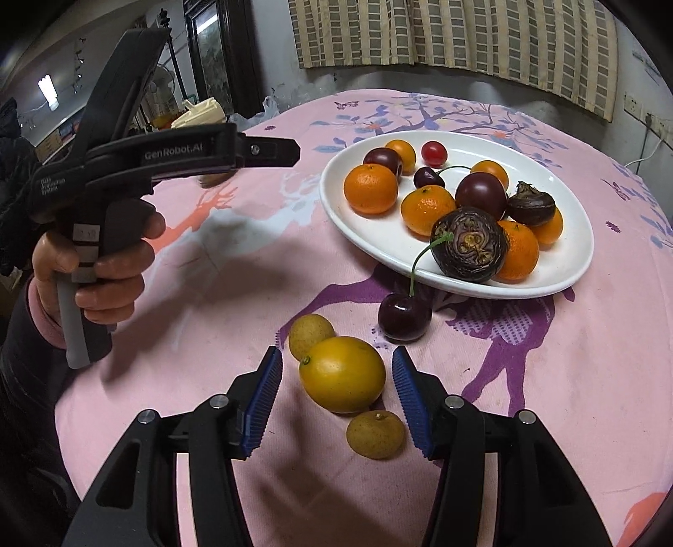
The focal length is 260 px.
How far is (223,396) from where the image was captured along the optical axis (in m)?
0.075

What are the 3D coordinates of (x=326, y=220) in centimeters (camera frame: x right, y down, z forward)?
(-1.1, -5.9, 22.6)

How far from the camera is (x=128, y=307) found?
5.18 inches

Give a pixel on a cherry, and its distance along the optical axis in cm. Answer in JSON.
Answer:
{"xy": [405, 317], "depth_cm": 13.3}

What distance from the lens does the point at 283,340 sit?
15.7 cm

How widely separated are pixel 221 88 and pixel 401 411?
186.9 centimetres

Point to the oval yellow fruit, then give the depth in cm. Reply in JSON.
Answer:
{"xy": [342, 373], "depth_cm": 10.5}

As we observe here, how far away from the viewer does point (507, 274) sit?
0.462 feet

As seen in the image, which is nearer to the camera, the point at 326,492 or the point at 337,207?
the point at 326,492

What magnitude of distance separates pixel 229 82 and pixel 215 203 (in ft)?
4.914

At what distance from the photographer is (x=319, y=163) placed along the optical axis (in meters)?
0.307

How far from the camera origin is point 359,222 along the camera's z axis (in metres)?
0.205

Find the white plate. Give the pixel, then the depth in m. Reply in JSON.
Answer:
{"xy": [547, 286], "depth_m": 0.112}

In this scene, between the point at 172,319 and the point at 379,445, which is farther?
the point at 172,319

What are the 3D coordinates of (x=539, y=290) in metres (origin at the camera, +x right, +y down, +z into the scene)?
(0.112, 0.002, 0.112)

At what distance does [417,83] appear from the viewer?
829 mm

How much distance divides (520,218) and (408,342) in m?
0.115

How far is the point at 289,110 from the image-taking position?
0.519 m

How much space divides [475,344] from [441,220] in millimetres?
76

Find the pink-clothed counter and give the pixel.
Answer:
[568,379]

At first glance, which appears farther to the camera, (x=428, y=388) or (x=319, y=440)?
(x=319, y=440)
